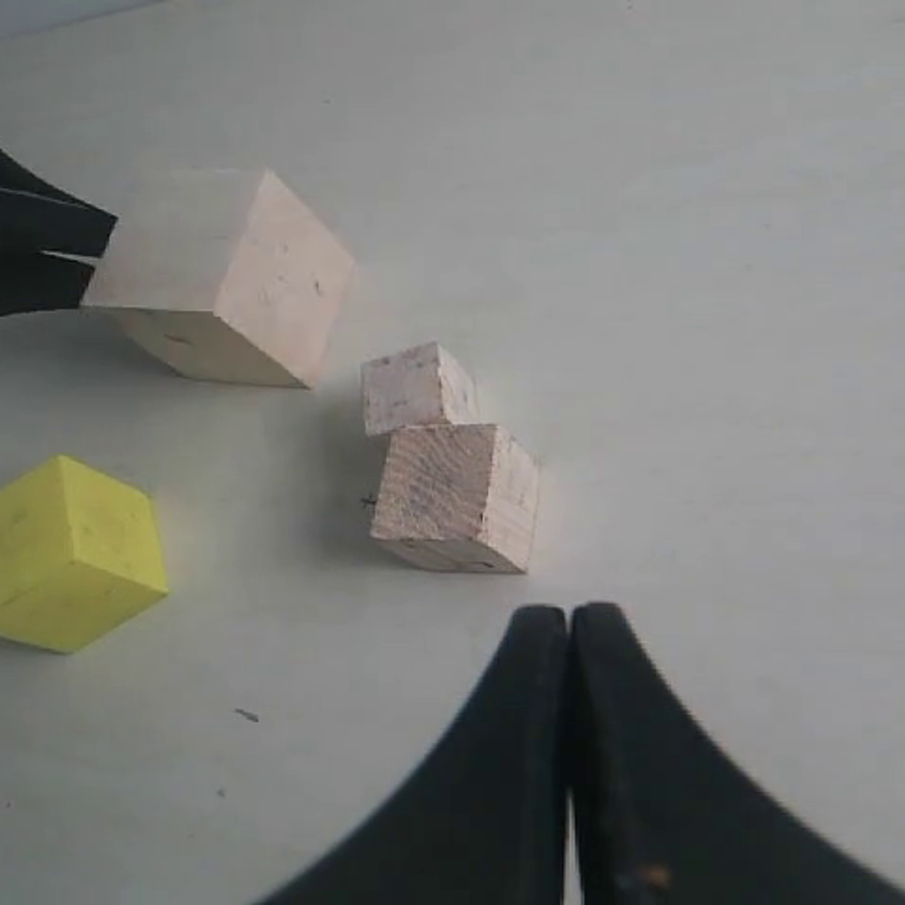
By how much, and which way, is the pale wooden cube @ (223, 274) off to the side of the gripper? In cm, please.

left 14.4 cm

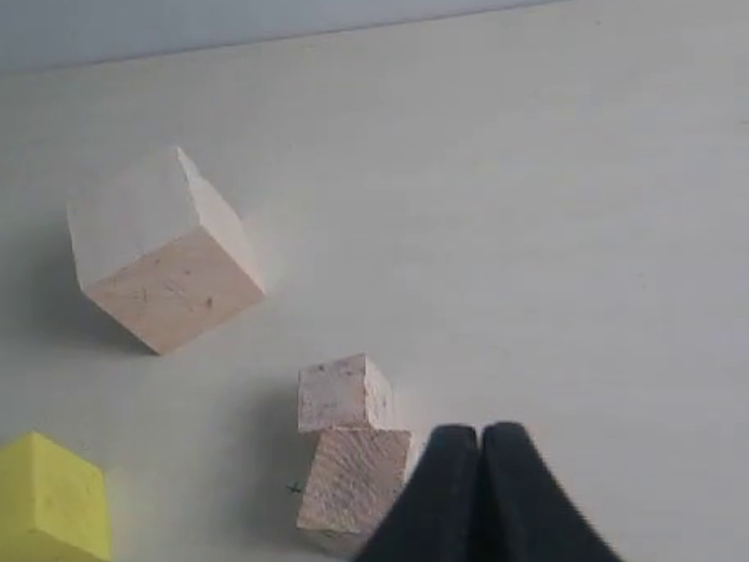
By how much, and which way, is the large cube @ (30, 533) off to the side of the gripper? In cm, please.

left 21.6 cm

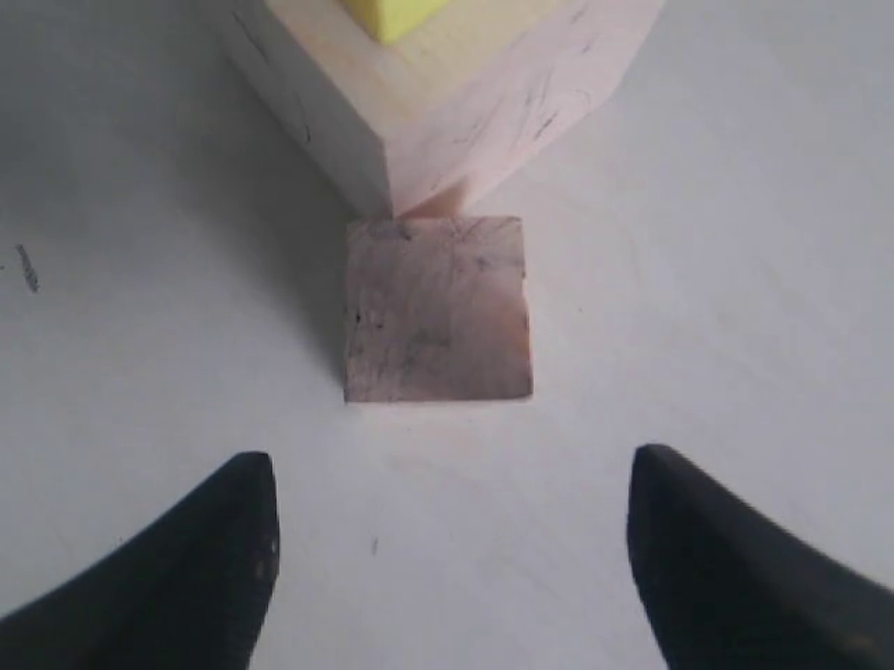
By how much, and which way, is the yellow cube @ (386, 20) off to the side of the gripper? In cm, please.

left 1.0 cm

